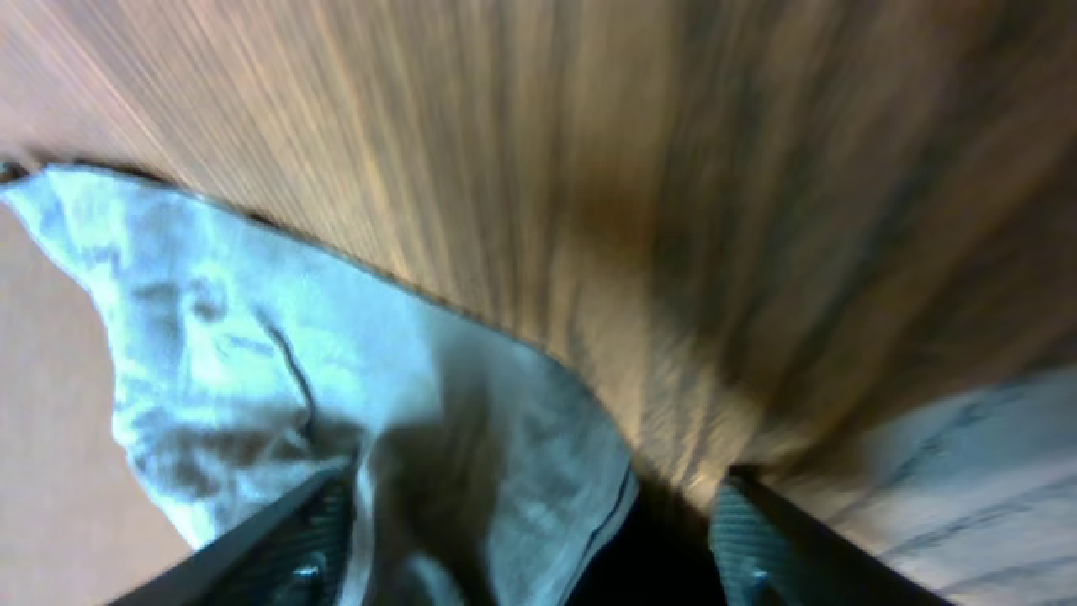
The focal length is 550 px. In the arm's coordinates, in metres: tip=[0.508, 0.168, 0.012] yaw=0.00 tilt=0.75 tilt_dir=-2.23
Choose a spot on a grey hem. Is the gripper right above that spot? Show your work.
Grey hem: pixel (488, 455)
Going straight down, the gripper lands at: (578, 419)
Error right in the image ≈ -0.013 m
Error up in the image ≈ -0.012 m
Image right, in the arm's axes = (cos(yaw), sin(yaw)) = (cos(0.00), sin(0.00)) = (1.000, 0.000)
Image up, in the arm's axes = (-sin(yaw), cos(yaw)) = (0.000, 1.000)
Move = error right · image right + error up · image up = -0.013 · (1.000, 0.000) + (-0.012) · (0.000, 1.000) = (-0.013, -0.012) m
New position = tip + move = (0.508, 0.168) + (-0.013, -0.012) = (0.495, 0.156) m
Distance to move = √((-0.013)² + (-0.012)²) = 0.018 m
Lined up (within 0.02 m)? 0.018 < 0.02, so yes
